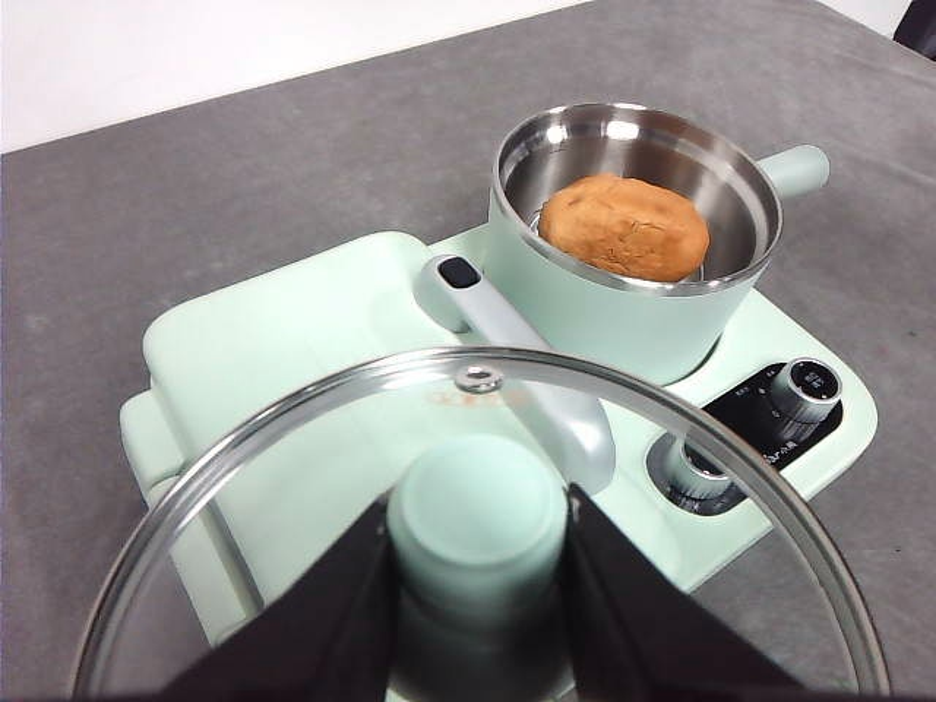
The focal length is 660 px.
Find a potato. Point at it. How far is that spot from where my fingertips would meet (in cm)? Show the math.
Where the fingertips would meet: pixel (484, 511), depth ≈ 12.3 cm
Potato: pixel (626, 228), depth ≈ 34.7 cm
Ahead = object depth − fingertip depth = 34.7 − 12.3 = 22.4 cm
Right of the fingertips ≈ 7.6 cm
Down from the fingertips ≈ -9.4 cm
Distance = √(ahead² + right² + down²) = √(22.4² + 7.6² + (-9.4)²) = 25.5 cm
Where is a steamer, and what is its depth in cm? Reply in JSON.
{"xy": [623, 313], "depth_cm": 32.6}
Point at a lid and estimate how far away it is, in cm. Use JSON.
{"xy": [293, 481], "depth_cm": 29.2}
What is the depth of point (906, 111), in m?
0.721
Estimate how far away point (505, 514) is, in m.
0.105
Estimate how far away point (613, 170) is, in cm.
41.9
